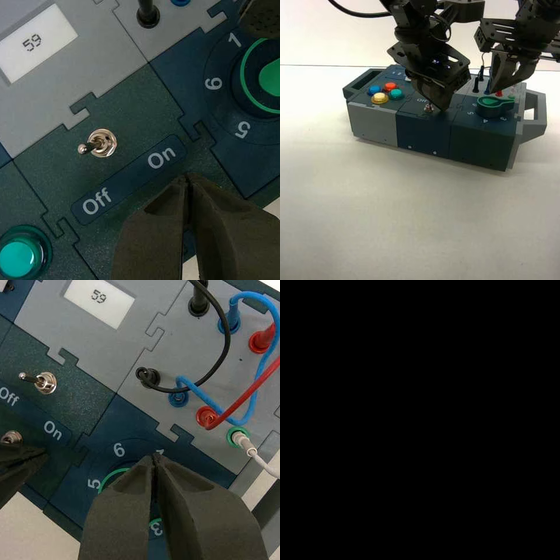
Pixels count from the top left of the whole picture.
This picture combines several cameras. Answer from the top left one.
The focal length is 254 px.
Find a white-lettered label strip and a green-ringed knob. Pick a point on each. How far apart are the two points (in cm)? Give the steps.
White-lettered label strip: at (126, 178), depth ≈ 15.0 cm
Green-ringed knob: at (279, 74), depth ≈ 12.8 cm
Difference across the image ≈ 9.8 cm
Depth difference = 15.0 - 12.8 = 2.2 cm
Total distance = √(difference across the image² + depth difference²) = √(9.8² + 2.2²) = 10.0 cm
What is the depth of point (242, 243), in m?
0.071
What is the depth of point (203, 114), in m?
0.149
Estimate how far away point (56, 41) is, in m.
0.149
